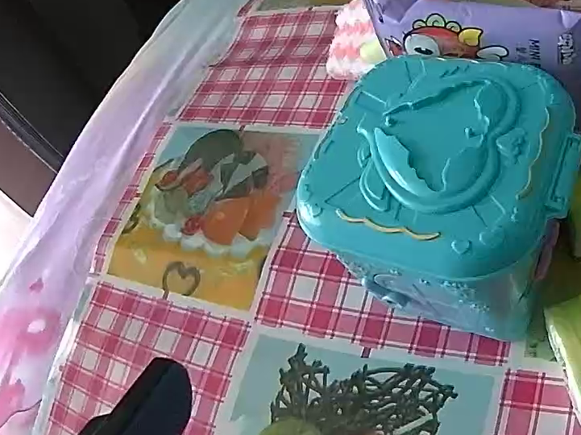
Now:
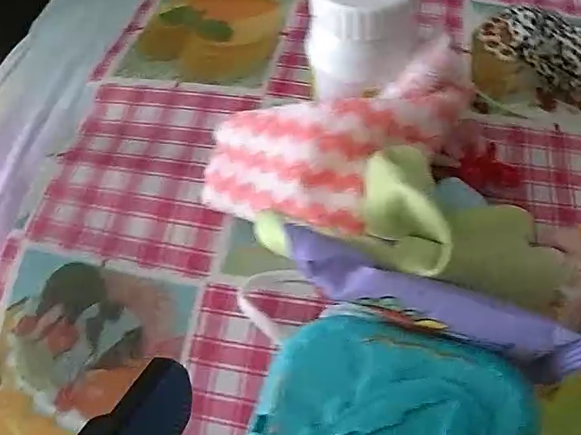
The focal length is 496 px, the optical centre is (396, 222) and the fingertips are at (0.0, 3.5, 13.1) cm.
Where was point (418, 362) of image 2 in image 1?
[462, 66]
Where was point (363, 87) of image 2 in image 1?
out of view
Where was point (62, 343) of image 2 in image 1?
[197, 185]
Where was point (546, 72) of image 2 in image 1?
out of view
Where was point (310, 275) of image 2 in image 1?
[379, 16]
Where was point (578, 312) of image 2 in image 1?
out of view
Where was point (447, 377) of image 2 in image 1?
[484, 72]
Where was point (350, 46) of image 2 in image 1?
out of view
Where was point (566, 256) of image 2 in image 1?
out of view
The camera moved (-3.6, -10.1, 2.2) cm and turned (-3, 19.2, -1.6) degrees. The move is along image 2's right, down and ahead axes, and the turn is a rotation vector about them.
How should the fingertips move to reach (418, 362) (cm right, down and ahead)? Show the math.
Match in image 1: (462, 66)
Lens distortion: small
With the camera's turn undone = (462, 66) rotated by (3, -19.2, 1.6) degrees = (299, 35)
Shift in y = 35 − 362 = -327 px
Pixels from centre = 35 − 222 = -187 px
Depth = (focal length × move down − pixels from centre × move ahead) / shift = (496 × (-10.1) − (-187) × 2.2) / (-327) = (-5009.6 − (-411.4)) / (-327) = -4598.2 / (-327) = 14.1 cm
Right of the camera = (x − centre x) × depth / focal length = (418 − 396) × 14.1 / 496 = 0.6 cm
Down from the camera = (y − centre y) × depth / focal length = (362 − 222) × 14.1 / 496 = 4.0 cm
Offset = (right, down, depth) − fingertips = (0.6, 4.0, 14.1) − (0.0, 3.5, 13.1) = (0.6, 0.5, 1.0) cm
Between the fingers? maybe
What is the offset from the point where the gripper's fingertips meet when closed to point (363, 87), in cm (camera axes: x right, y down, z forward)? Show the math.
Match in image 1: out of view, so can't triangulate
Depth by eye ≈ 23.0 cm
Right of the camera ≈ -1.6 cm
Down from the camera ≈ -6.4 cm
Offset = (right, down, depth) − fingertips = (-1.6, -6.4, 23.0) − (0.0, 3.5, 13.1) = (-1.6, -9.9, 9.9) cm
Between the fingers? no
